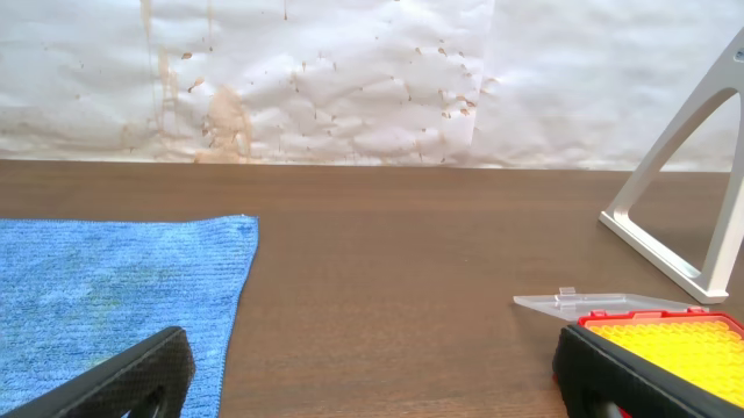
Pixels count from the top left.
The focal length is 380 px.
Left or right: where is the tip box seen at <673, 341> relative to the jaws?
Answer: Right.
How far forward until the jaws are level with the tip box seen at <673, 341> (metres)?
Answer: Approx. 0.140 m.
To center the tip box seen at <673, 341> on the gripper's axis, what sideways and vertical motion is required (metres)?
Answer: Right: 0.213 m, down: 0.129 m.
